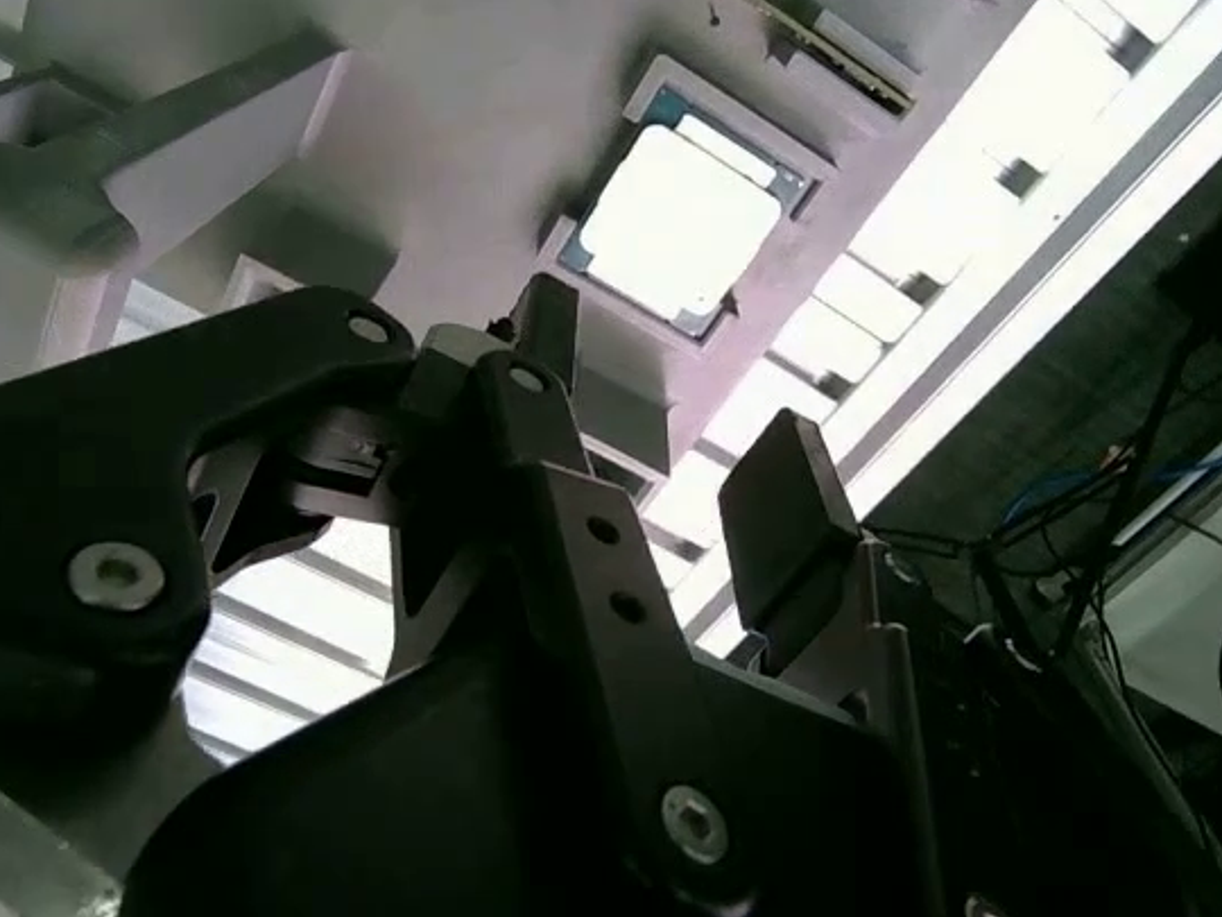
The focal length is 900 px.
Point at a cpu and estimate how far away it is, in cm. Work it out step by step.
Location: (675, 220)
Endpoints: (625, 298), (732, 138)
Span in pixels = √((732 − 625)² + (298 − 138)²) = 192 px
True span ≈ 5.0 cm
Depth = focal length × true span ÷ span in pixels = 900 × 5.0 ÷ 192 = 23.4 cm
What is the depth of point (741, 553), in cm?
15.3
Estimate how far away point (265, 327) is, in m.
0.103
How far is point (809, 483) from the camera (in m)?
0.142
